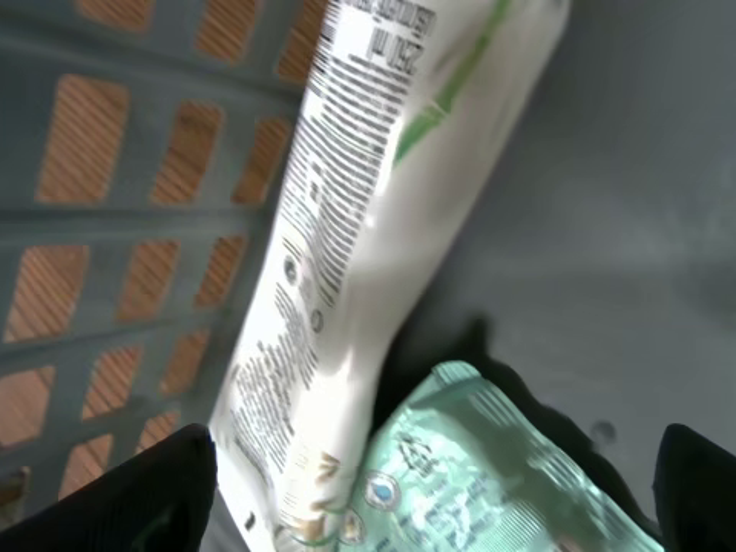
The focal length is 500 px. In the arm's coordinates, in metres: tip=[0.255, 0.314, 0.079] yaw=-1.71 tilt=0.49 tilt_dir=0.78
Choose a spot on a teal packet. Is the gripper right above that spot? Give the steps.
Teal packet: pixel (468, 485)
Where the gripper would land: (499, 364)
Error right in the picture ≈ -0.002 m
Error up in the picture ≈ -0.029 m
Picture right, in the arm's axes = (cos(yaw), sin(yaw)) = (cos(-1.71), sin(-1.71)) = (-0.139, -0.990)
Picture up, in the arm's axes = (-sin(yaw), cos(yaw)) = (0.990, -0.139)
Move = error right × picture right + error up × picture up = -0.002 × (-0.139, -0.990) + (-0.029) × (0.990, -0.139) = (-0.028, 0.006) m
Target = tip + move = (0.255, 0.314) + (-0.028, 0.006) = (0.227, 0.320) m
Length of the move = √((-0.028)² + 0.006²) = 0.029 m
Lined up (within 0.02 m)? 0.029 ≥ 0.02, so no
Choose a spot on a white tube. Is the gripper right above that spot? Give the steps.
White tube: pixel (428, 66)
Where the gripper would land: (499, 364)
Error right in the picture ≈ -0.003 m
Error up in the picture ≈ 0.072 m
Picture right, in the arm's axes = (cos(yaw), sin(yaw)) = (cos(-1.71), sin(-1.71)) = (-0.139, -0.990)
Picture up, in the arm's axes = (-sin(yaw), cos(yaw)) = (0.990, -0.139)
Move = error right × picture right + error up × picture up = -0.003 × (-0.139, -0.990) + 0.072 × (0.990, -0.139) = (0.072, -0.007) m
Target = tip + move = (0.255, 0.314) + (0.072, -0.007) = (0.327, 0.307) m
Length of the move = √(0.072² + (-0.007)²) = 0.072 m
Lined up (within 0.02 m)? 0.072 ≥ 0.02, so no
